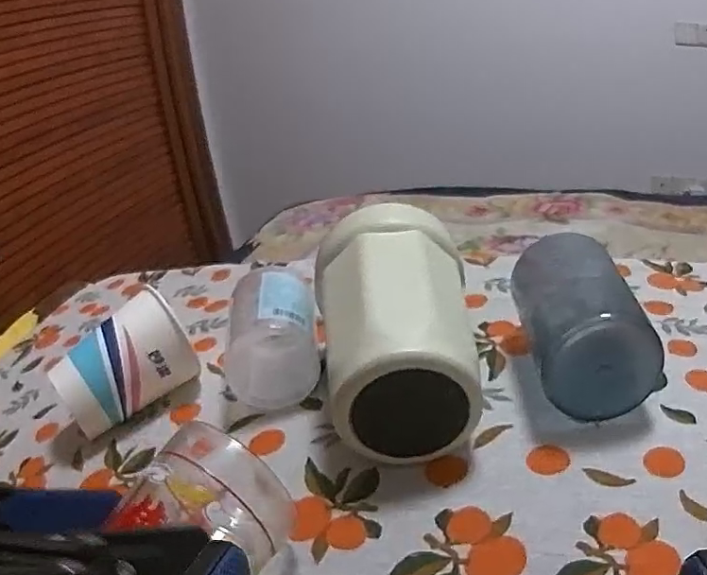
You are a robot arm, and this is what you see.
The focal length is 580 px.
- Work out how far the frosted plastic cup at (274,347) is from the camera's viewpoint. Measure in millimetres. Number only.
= 313
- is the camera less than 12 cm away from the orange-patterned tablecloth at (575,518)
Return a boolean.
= False
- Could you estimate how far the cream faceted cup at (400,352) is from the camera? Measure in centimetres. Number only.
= 23.7
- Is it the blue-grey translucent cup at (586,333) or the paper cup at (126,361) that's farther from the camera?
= paper cup
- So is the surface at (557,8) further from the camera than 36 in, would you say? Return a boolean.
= True
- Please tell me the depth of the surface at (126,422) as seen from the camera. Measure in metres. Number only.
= 0.348
